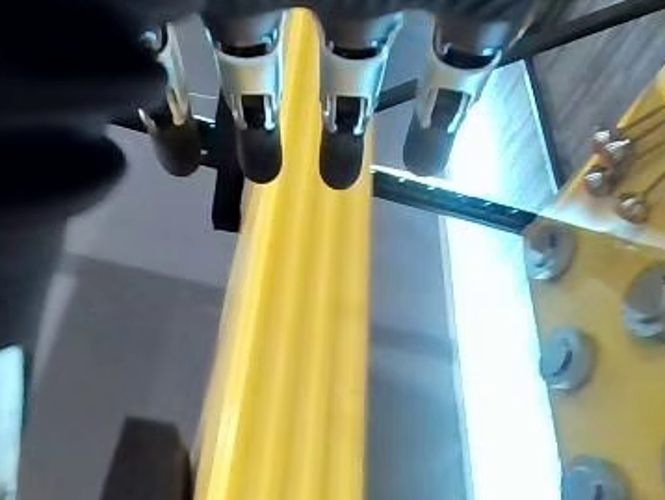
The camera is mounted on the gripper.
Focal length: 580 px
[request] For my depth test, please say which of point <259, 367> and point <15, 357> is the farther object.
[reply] Point <259, 367>.
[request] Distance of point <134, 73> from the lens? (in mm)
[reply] 66 mm.
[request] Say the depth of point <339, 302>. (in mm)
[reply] 214 mm.
